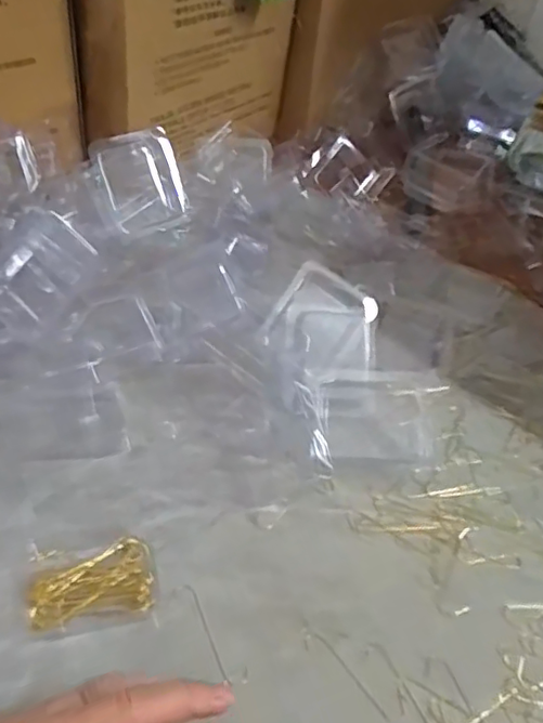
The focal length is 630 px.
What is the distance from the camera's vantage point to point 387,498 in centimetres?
46.7

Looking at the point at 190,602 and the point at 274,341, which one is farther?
the point at 274,341

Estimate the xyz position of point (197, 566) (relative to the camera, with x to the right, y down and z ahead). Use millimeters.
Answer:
(-48, 126, 412)

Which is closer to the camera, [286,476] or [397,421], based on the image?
[286,476]

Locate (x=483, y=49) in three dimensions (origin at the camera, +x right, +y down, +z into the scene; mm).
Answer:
(303, -454, 877)

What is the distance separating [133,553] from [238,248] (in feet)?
1.002

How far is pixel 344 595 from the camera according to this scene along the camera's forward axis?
16.22 inches

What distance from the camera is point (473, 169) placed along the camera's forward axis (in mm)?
818

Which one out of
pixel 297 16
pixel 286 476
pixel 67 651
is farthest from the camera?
pixel 297 16

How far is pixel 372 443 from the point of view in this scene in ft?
1.637

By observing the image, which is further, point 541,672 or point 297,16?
point 297,16

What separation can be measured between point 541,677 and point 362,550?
119mm

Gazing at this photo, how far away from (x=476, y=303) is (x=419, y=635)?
1.129 feet

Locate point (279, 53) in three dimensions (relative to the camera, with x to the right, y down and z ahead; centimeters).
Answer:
(0.9, -40.1, 77.2)

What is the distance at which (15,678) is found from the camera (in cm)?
35.3

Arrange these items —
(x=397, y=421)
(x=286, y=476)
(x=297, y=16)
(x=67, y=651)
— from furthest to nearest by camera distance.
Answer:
1. (x=297, y=16)
2. (x=397, y=421)
3. (x=286, y=476)
4. (x=67, y=651)

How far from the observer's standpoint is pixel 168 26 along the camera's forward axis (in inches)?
24.34

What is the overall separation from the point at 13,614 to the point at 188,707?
0.128 m

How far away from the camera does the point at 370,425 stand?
1.679ft

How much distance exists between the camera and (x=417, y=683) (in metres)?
0.382

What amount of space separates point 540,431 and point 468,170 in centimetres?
42.1

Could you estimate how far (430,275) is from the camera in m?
0.649

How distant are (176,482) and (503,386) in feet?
0.978
